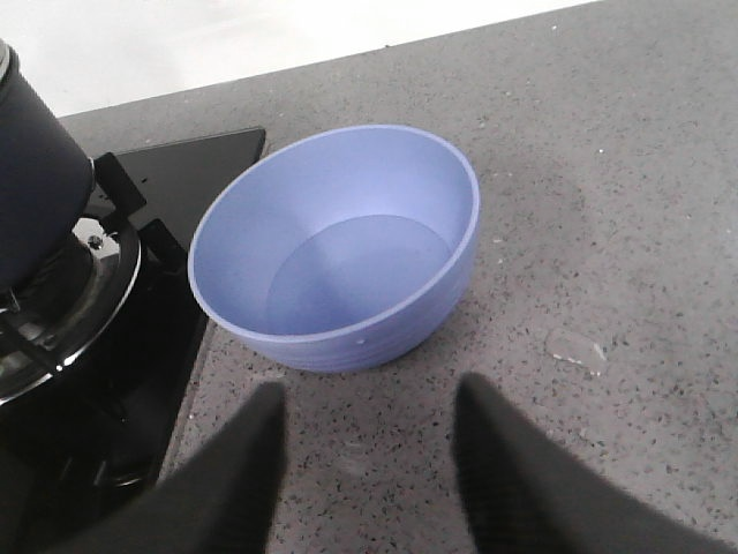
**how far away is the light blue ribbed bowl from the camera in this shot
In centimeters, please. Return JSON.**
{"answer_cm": 34.5}

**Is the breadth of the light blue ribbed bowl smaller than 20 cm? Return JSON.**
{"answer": true}

